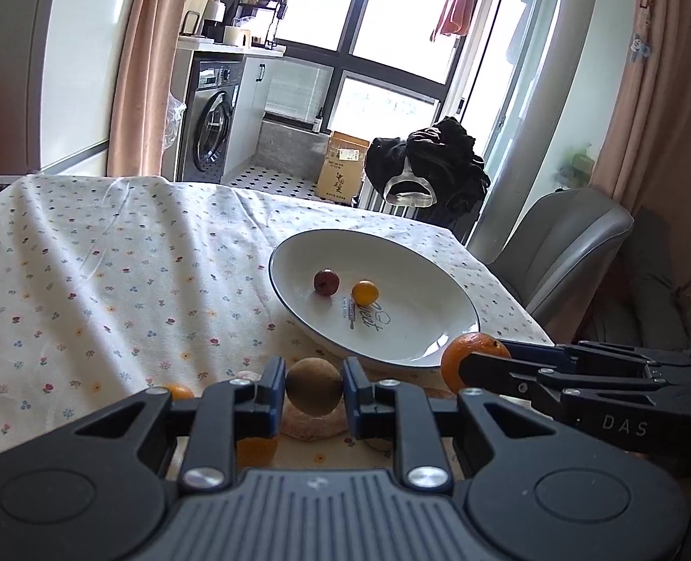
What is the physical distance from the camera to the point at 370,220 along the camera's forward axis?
0.589 meters

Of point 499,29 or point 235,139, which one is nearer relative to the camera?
point 499,29

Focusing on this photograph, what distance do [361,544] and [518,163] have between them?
1.458 m

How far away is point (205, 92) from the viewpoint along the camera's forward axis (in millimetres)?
1532

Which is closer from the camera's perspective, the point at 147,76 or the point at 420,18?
the point at 147,76

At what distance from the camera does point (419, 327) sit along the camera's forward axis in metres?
0.380

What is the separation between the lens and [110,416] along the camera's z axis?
73mm

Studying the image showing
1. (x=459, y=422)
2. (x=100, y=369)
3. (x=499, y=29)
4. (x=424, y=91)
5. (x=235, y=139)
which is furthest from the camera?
(x=424, y=91)

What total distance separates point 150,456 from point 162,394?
22mm

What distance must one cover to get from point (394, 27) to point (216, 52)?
146.8cm

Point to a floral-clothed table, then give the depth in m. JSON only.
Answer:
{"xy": [63, 292], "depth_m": 0.252}

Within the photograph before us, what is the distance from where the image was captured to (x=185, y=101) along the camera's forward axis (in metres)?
1.418

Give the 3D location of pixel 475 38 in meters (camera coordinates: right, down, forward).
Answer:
(0.869, -1.538, 1.989)

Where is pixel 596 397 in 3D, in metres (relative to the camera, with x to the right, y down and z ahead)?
(0.104, 0.048, 0.127)

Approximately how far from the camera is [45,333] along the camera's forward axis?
0.735 ft

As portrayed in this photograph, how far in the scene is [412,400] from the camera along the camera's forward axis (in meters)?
0.092

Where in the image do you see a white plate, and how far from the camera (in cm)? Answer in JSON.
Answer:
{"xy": [423, 262], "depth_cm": 43.4}

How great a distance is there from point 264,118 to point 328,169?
0.717m

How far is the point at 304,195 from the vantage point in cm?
256.0
